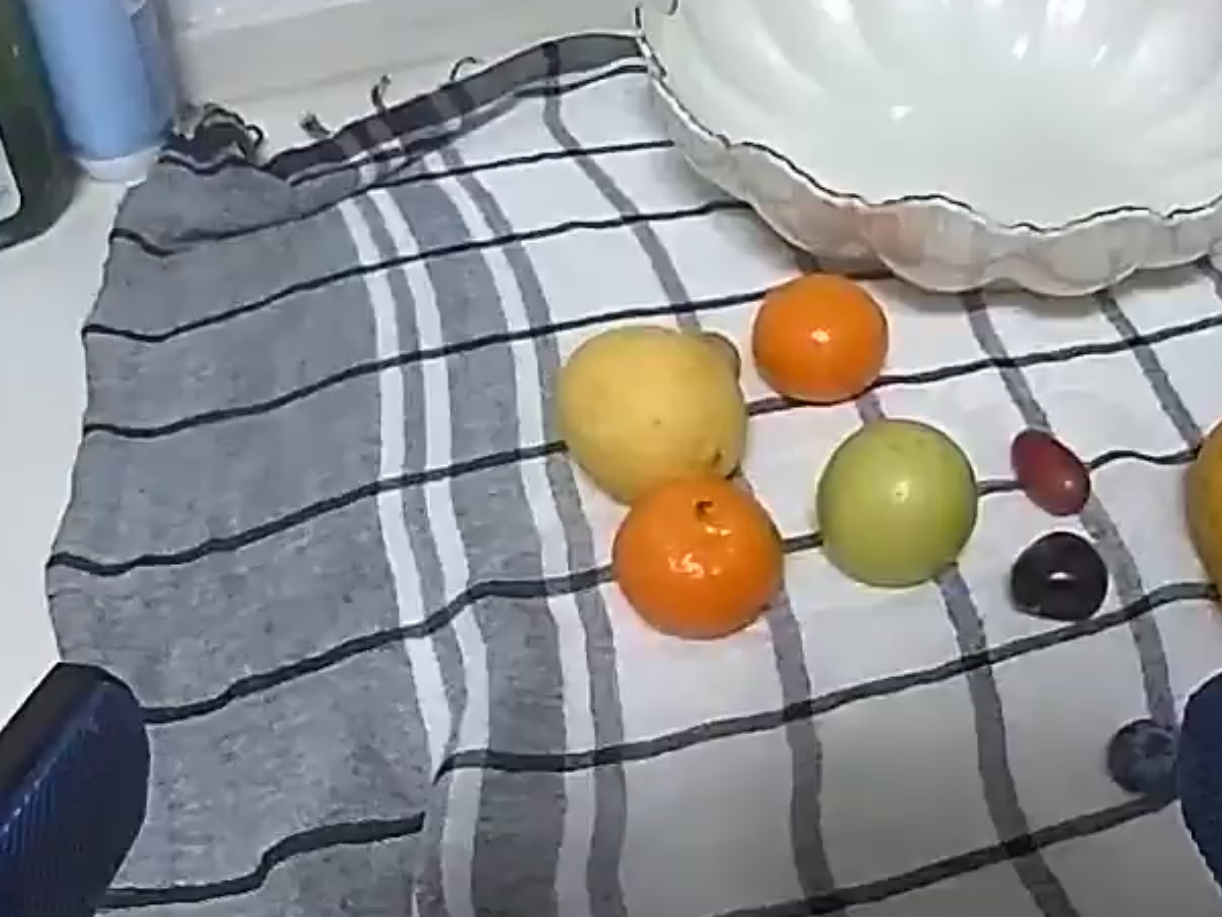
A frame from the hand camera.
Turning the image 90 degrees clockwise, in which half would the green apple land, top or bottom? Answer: bottom
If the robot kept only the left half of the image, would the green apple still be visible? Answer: no
